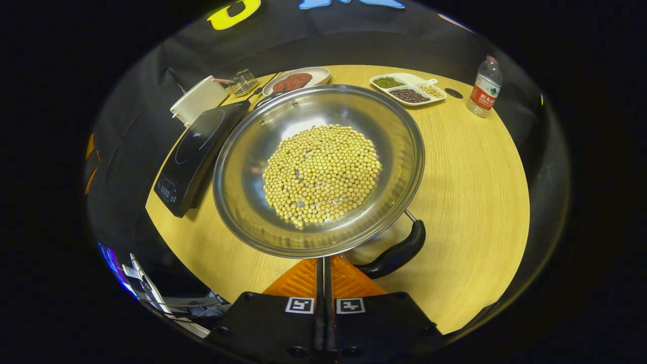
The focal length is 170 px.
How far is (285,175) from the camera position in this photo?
20.5 cm

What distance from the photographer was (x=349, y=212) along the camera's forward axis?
6.64 inches

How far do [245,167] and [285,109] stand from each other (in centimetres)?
11.1

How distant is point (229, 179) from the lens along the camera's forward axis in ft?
0.596

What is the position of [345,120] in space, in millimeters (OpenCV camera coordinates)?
(29, -103, 208)

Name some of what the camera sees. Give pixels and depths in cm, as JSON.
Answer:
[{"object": "black induction cooktop", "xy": [194, 146], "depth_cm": 28.9}, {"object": "steel pot", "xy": [237, 202], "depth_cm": 17.1}]

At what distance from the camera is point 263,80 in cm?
49.0

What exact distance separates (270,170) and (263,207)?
0.060m

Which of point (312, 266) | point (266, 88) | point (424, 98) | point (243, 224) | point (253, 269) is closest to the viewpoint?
point (312, 266)

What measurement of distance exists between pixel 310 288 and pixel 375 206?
4.26 inches

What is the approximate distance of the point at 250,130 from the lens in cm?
20.6

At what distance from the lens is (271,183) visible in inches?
8.02

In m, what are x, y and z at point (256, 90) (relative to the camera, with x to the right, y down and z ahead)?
(-0.211, -0.335, 0.387)

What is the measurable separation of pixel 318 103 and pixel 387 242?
0.230 meters

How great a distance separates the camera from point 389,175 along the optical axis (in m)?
0.161

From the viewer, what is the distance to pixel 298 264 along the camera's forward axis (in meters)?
0.112

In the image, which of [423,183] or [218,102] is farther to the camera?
[218,102]
